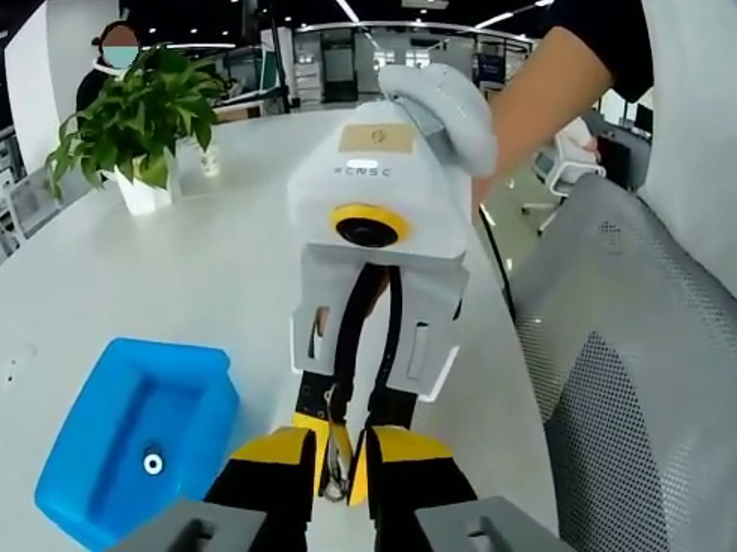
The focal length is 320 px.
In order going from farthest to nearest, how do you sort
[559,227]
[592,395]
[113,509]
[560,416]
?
1. [559,227]
2. [560,416]
3. [592,395]
4. [113,509]

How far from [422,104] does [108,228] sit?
0.697 meters

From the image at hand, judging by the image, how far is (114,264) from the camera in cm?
38.7

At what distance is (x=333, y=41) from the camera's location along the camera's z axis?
15.253 feet

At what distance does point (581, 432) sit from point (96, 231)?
0.851 metres

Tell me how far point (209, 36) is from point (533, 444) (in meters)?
6.059

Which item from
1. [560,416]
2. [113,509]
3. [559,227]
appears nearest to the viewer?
[113,509]

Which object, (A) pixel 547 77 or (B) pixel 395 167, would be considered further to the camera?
(A) pixel 547 77

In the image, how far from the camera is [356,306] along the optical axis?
0.158 m

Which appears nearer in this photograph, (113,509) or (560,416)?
(113,509)

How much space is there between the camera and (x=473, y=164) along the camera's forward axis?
0.110 metres

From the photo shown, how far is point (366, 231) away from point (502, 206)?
252.7 centimetres

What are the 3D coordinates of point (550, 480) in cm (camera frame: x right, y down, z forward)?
(13.3, 14.0, 16.1)

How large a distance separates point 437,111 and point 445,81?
0.042ft

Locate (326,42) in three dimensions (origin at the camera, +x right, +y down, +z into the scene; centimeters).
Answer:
(-65.3, -432.6, 465.9)

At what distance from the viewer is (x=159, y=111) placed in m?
0.408

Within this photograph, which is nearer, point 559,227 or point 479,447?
point 479,447

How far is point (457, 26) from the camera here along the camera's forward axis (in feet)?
14.372

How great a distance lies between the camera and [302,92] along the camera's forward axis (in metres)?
5.204

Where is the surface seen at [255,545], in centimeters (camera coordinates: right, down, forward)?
(-2.0, 5.3, 4.2)

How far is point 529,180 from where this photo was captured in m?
2.843

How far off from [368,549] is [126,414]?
0.218 meters

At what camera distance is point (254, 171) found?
0.681 m
